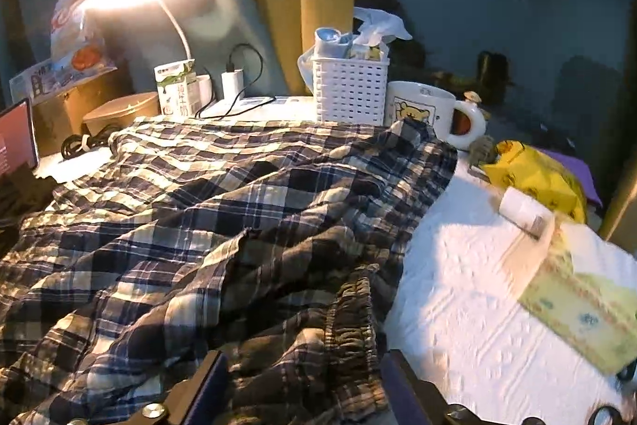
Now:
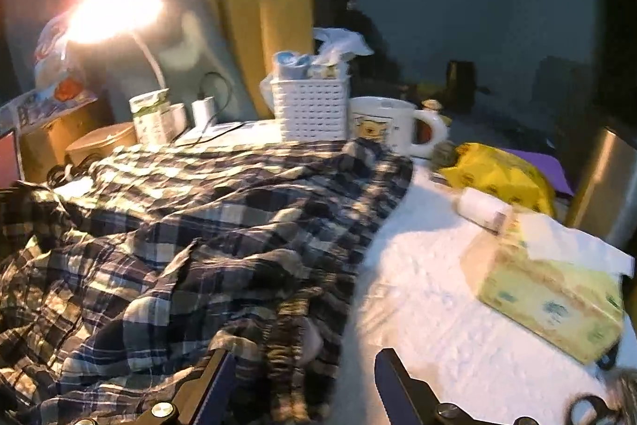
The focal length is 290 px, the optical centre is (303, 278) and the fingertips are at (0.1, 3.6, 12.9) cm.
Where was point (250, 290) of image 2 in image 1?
[308, 273]
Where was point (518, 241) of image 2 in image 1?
[564, 251]
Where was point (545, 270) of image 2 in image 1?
[585, 283]
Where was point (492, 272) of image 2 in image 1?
[535, 278]
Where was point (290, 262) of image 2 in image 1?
[345, 238]
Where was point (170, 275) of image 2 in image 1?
[214, 267]
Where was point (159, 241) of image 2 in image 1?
[195, 228]
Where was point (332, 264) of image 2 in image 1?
[383, 240]
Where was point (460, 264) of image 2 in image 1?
[502, 266]
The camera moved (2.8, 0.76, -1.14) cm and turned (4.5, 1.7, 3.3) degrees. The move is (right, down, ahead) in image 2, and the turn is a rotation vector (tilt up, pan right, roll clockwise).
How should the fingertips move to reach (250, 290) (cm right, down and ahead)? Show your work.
In image 1: (308, 273)
Lens distortion: small
With the camera's turn undone = (308, 273) rotated by (-4.5, -1.7, -3.3) degrees = (300, 296)
Disparity in x = 300 - 250 = 50 px
Pixels from centre = 300 - 303 = -3 px
Depth = (focal length * move right - pixels from centre * move ahead) / disparity = (290 * 2.8 - (-3) * (-1.14)) / 50 = (812 - 3.42) / 50 = 808.58 / 50 = 16.2 cm
Right of the camera = (x - centre x) * depth / focal length = (250 - 303) * 16.2 / 290 = -3.0 cm
Down from the camera = (y - centre y) * depth / focal length = (290 - 278) * 16.2 / 290 = 0.7 cm
Offset = (right, down, depth) - fingertips = (-3.0, 0.7, 16.2) - (0.1, 3.6, 12.9) = (-3.1, -2.9, 3.3) cm
Between the fingers? no
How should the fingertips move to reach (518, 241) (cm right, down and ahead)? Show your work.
In image 1: (564, 251)
Lens distortion: too large to triangulate
Estimated depth ≈ 15.5 cm
Right of the camera ≈ 14.6 cm
Down from the camera ≈ -2.5 cm
Offset = (right, down, depth) - fingertips = (14.6, -2.5, 15.5) - (0.1, 3.6, 12.9) = (14.5, -6.1, 2.6) cm
Between the fingers? no
